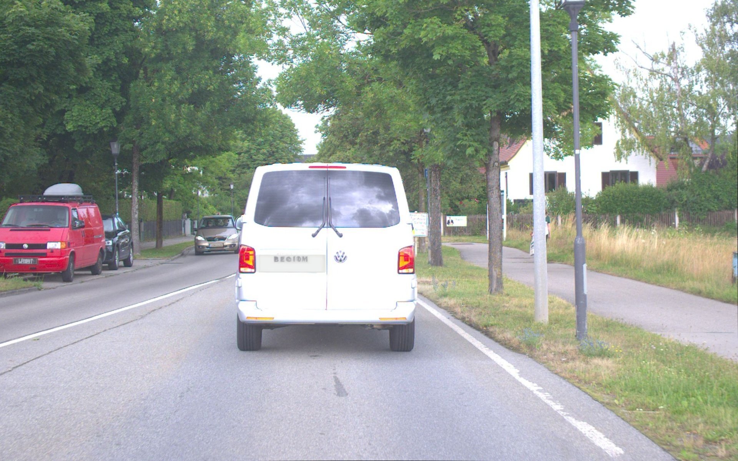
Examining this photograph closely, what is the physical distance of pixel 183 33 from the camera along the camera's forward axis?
44963 mm

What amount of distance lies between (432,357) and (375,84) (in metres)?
21.2

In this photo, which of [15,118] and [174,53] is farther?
[174,53]

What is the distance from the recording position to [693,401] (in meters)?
10.3

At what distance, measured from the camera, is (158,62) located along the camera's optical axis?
48.7 meters

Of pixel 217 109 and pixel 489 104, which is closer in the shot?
pixel 489 104

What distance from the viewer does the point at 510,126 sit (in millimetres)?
22081

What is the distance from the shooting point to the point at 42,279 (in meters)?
28.0

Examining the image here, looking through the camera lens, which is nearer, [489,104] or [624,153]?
[489,104]

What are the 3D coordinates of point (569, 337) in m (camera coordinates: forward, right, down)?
(14.80, 2.28, 1.25)

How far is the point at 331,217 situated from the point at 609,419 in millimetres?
4212

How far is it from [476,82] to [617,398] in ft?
35.7

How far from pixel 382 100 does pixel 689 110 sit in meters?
36.7

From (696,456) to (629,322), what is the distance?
9.82 meters

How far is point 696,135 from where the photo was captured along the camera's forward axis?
65149 millimetres

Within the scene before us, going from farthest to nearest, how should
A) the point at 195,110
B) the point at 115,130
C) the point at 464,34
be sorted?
the point at 115,130 → the point at 195,110 → the point at 464,34

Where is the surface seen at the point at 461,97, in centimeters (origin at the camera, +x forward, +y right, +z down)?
(2188, 158, -213)

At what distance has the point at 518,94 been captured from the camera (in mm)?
20625

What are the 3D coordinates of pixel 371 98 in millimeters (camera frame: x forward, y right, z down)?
(32275, 129, -3102)

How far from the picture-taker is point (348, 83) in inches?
1247

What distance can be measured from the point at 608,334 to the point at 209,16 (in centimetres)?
3203

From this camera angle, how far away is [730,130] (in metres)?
63.8

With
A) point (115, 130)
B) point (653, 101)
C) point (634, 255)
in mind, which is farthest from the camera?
point (653, 101)
